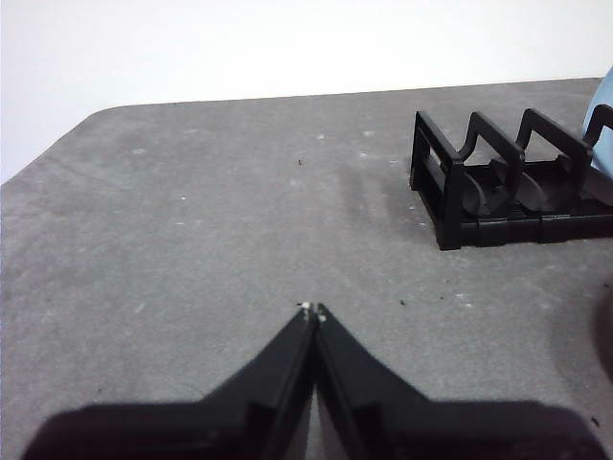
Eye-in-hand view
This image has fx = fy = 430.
How far from the camera would you say the point at (347, 89) is in metres?
Answer: around 0.759m
What's the camera depth reading for the point at (406, 95) in metres?
Answer: around 0.725m
what is distance of the point at (471, 368) to the camera
Use metres.
Answer: around 0.256m
How far is it from the point at (471, 368) over to the point at (284, 159) in metres?
Answer: around 0.340m
Answer this for the image: the point at (428, 237) closer to the camera than the point at (284, 159)? Reply YES or NO.
Answer: YES
